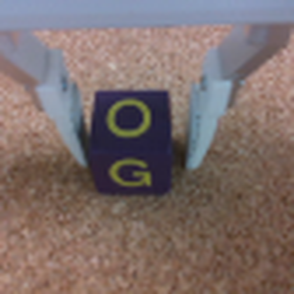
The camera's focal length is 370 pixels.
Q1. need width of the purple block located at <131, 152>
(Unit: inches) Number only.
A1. 1.3

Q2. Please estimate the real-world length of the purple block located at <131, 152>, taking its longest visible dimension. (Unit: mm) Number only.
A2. 49

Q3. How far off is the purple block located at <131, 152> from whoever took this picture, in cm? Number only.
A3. 16.0

